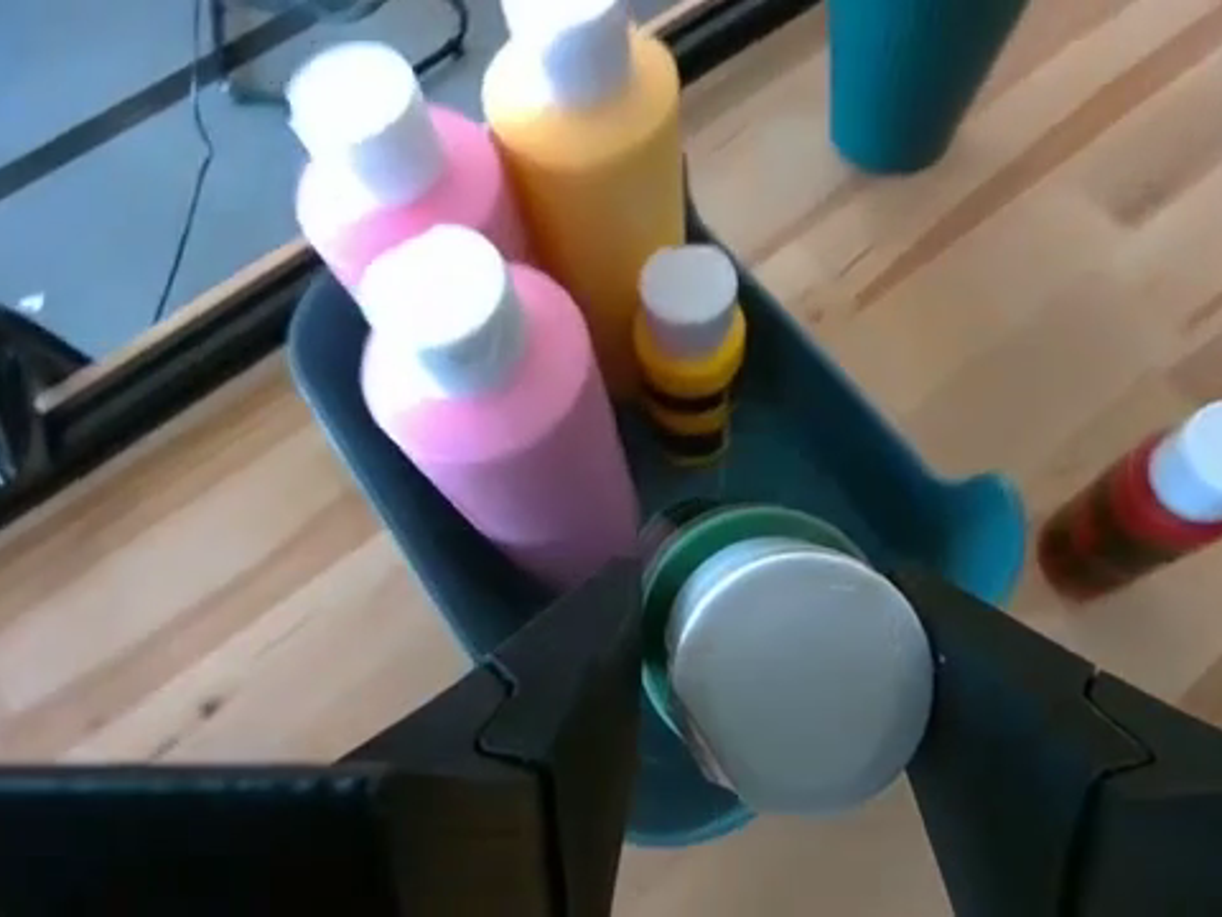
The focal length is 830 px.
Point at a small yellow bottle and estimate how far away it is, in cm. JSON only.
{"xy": [691, 319], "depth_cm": 21.9}
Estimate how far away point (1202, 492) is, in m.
0.205
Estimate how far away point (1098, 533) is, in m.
0.252
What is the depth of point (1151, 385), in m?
0.319
